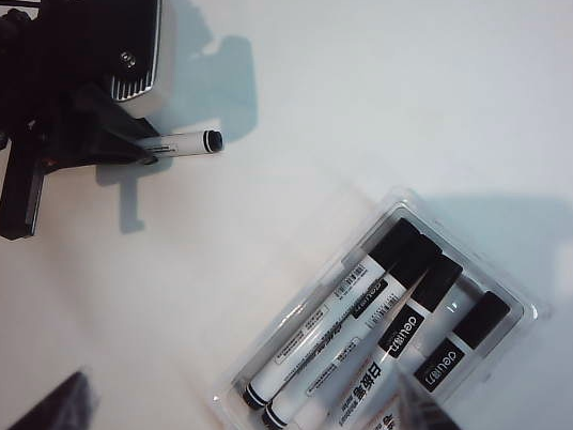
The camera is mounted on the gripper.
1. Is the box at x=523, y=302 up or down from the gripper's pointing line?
down
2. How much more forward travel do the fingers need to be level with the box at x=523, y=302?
14.2 cm
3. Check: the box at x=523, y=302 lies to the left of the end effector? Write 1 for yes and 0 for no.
0
